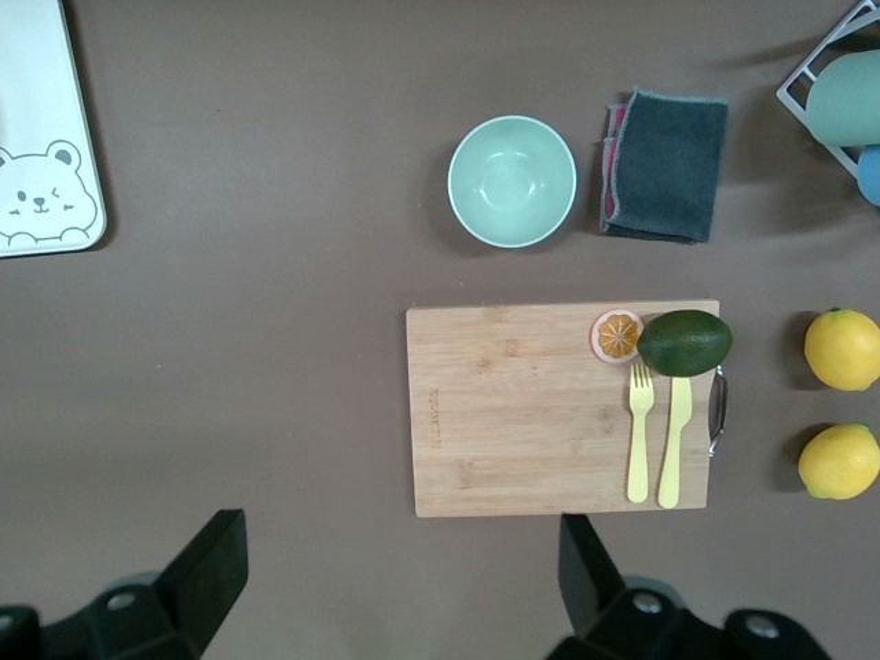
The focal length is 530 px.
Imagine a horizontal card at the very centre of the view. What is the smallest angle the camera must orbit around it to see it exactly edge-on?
Approximately 80 deg

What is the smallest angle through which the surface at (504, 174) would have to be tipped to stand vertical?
Approximately 86 deg

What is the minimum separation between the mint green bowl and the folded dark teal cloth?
Approximately 35mm

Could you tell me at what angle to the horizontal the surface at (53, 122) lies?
Approximately 1 deg

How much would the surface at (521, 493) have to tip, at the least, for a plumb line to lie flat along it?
Approximately 89 deg

